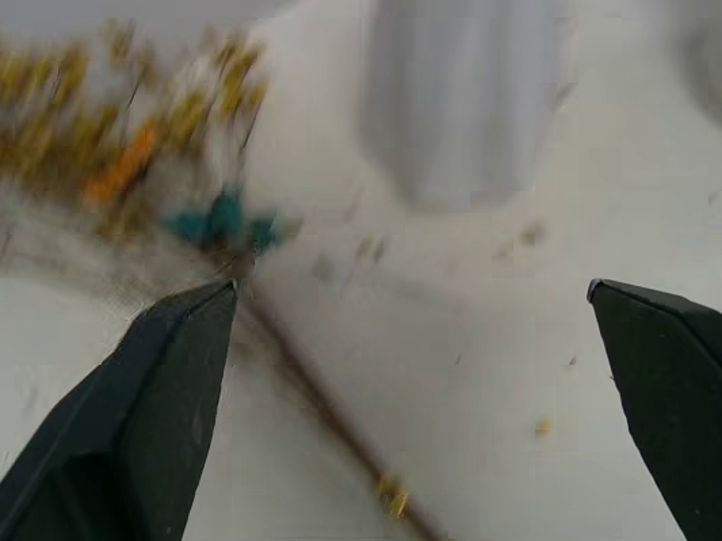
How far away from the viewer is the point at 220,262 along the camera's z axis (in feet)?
0.732

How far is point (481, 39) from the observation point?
16.3 cm

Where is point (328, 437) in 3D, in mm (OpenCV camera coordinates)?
(-12, 59, 192)

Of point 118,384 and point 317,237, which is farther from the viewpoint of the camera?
point 317,237

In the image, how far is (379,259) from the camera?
8.96 inches

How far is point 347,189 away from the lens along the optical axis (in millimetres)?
245

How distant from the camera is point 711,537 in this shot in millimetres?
70

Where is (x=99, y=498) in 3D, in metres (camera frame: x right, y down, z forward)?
(-0.030, 0.026, 0.062)

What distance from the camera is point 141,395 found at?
2.54 inches

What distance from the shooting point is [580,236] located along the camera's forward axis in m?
0.223

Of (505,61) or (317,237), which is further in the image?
(317,237)

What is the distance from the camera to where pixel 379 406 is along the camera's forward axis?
197 mm

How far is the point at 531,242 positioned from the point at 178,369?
18.1 cm

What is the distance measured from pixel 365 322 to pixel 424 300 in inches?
1.01

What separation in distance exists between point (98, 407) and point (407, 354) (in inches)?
5.98

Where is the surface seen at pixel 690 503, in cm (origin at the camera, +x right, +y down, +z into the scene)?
(4.6, 3.3, 7.5)

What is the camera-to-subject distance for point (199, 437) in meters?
0.082

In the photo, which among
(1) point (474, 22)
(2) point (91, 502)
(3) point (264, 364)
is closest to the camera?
(2) point (91, 502)

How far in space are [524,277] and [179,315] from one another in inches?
6.54

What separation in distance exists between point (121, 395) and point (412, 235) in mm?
178

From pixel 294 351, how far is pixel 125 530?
14.4 cm

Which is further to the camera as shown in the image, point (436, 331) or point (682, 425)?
point (436, 331)

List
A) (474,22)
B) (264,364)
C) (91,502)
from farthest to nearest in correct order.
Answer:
1. (264,364)
2. (474,22)
3. (91,502)
